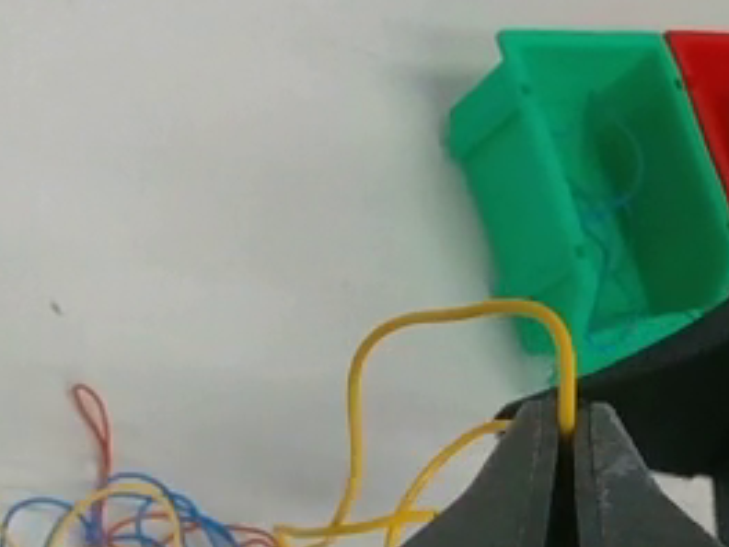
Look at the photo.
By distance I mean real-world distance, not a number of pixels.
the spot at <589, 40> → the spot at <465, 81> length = 8 cm
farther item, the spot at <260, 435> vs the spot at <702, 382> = The spot at <260, 435>
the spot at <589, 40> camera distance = 58 cm
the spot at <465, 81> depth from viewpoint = 63 cm
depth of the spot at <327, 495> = 51 cm
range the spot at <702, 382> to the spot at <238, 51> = 33 cm
